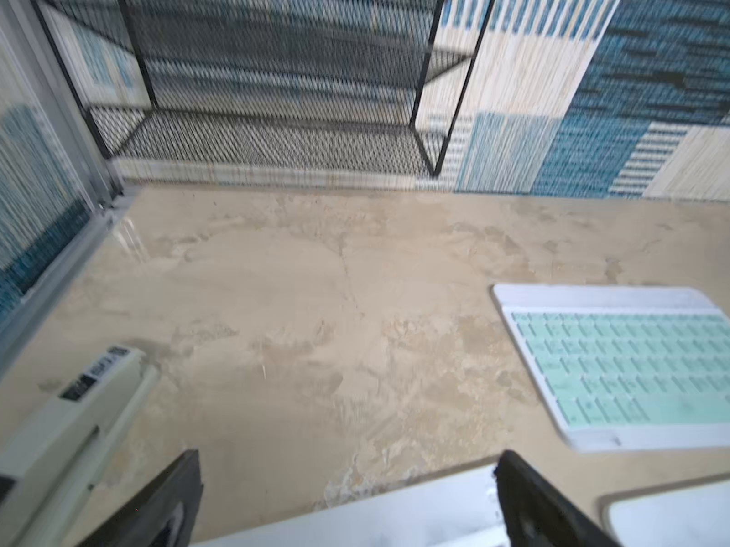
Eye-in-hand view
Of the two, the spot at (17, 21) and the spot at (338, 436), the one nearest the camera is the spot at (338, 436).
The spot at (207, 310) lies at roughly 25.5 cm from the camera.
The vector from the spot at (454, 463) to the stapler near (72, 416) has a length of 22.2 cm.
